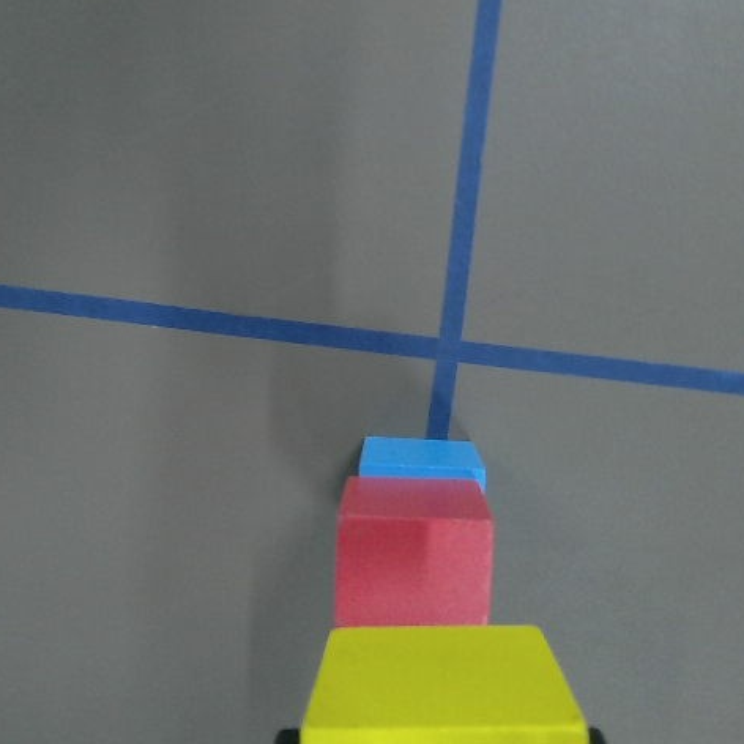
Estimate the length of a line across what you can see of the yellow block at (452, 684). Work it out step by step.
Physical size ≈ 5.3 cm
Edge pixels: (316, 684), (568, 684)
Size in the image = 568 - 316 = 252 px
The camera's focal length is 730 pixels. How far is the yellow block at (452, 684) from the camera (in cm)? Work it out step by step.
Depth = focal length × physical size / size in the image = 730 × 5.3 / 252 = 15.4 cm
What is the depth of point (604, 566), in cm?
34.2
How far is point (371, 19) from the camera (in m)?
0.31
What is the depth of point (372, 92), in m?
0.32
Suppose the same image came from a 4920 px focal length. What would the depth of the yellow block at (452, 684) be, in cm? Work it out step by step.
Depth = focal length × physical size / size in the image = 4920 × 5.3 / 252 = 103.5 cm
